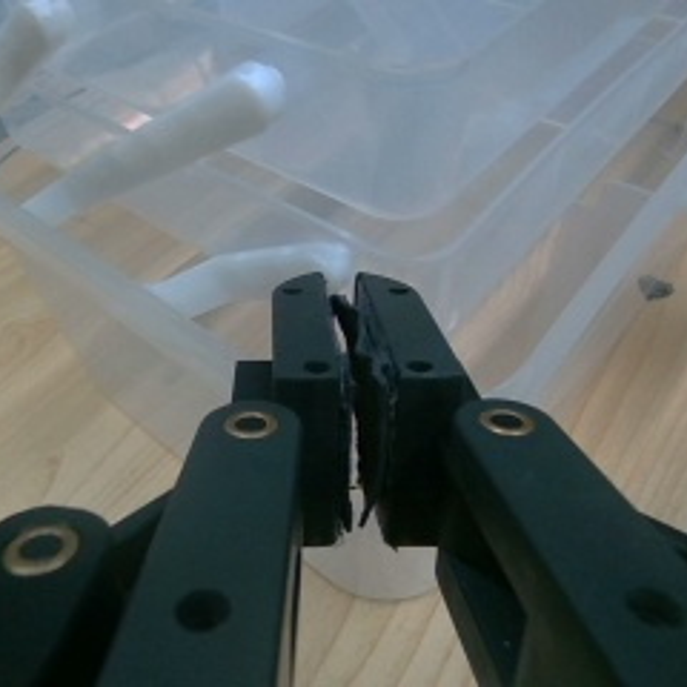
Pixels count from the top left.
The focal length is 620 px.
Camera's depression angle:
49°
